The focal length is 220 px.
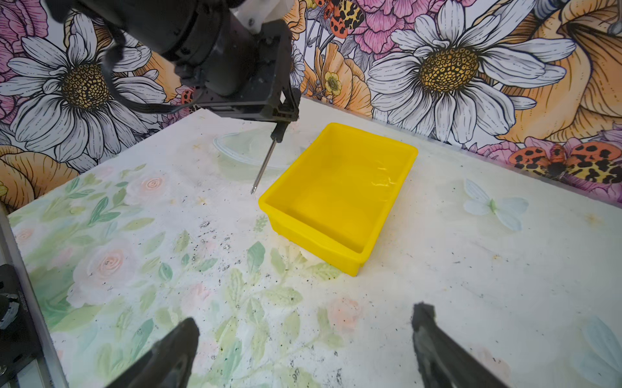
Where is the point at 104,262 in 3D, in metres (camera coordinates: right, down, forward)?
(-0.350, 0.094, 0.377)

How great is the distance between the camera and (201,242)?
15.23 inches

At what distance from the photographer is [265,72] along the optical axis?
0.611 feet

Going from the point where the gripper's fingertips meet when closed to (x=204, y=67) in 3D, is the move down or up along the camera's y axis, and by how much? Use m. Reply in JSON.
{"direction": "up", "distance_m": 0.150}

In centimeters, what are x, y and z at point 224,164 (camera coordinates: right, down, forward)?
(-19.3, -8.9, 51.4)

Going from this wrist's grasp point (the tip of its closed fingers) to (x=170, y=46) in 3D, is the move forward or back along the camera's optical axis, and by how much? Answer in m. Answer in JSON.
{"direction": "forward", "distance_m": 0.054}

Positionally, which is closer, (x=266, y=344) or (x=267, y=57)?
(x=267, y=57)

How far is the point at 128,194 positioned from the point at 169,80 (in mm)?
370

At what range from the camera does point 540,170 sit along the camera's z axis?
442mm

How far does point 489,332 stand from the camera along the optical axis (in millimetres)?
277

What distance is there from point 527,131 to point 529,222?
0.582 ft

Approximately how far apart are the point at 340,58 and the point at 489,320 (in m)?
0.603

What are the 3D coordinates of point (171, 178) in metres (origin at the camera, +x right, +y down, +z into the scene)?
(-0.306, -0.054, 0.495)

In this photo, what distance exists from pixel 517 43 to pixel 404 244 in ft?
1.204

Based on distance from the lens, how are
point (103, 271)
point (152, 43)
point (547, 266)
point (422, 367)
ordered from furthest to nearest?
point (103, 271), point (547, 266), point (152, 43), point (422, 367)

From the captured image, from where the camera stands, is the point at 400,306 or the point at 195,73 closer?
the point at 195,73

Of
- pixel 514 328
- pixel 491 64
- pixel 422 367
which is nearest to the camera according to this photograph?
pixel 422 367

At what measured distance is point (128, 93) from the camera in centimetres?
58.3

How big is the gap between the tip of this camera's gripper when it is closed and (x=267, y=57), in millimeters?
195

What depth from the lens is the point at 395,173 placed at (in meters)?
0.418

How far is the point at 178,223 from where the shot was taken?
0.416m

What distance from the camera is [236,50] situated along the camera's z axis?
0.175 metres

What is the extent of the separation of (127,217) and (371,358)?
49.3cm

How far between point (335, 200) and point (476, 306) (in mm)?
254

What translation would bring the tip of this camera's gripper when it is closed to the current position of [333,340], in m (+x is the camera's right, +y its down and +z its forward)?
(0.038, 0.117, 0.189)

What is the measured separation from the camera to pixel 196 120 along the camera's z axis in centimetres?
64.7
